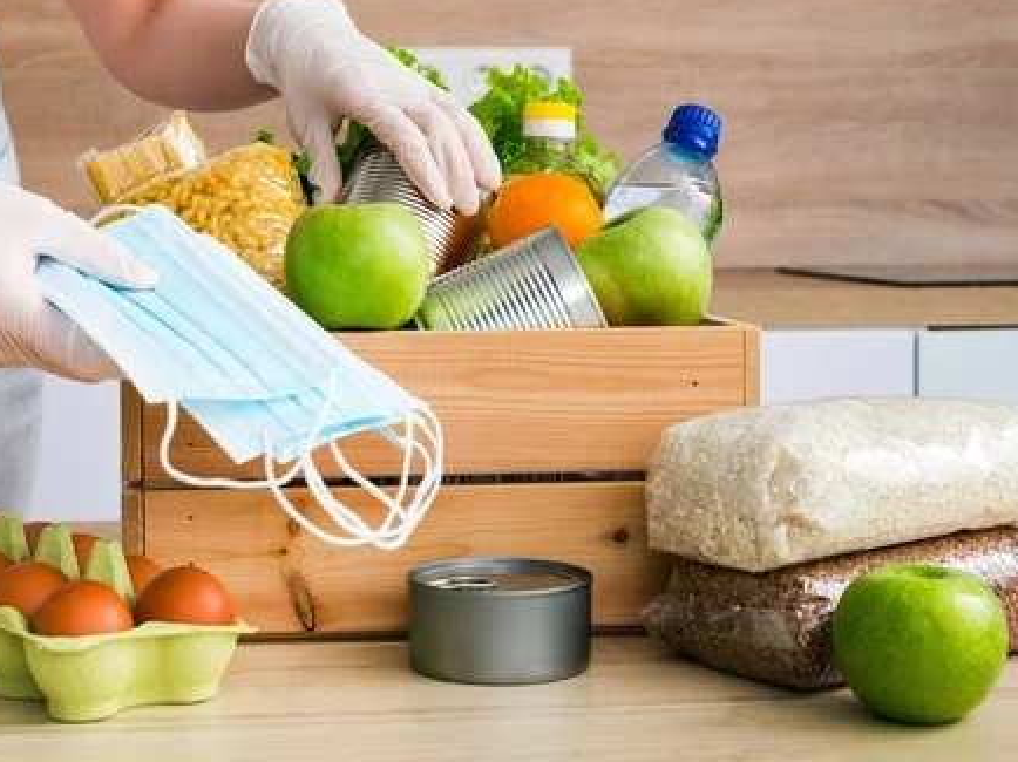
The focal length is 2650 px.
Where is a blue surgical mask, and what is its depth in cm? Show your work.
Position in the image: (249, 371)
Edge pixels: (43, 259), (428, 502)
Size in the image = sqrt((428 - 43)^2 + (502 - 259)^2) = 455 px
Real size: about 19.8 cm
Depth = focal length * real size / size in the image = 2650 * 19.8 / 455 = 115.3 cm
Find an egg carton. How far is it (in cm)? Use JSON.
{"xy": [31, 655], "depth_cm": 111.9}
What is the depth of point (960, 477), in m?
1.20
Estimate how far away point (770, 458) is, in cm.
117.3
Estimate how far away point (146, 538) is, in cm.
124.9
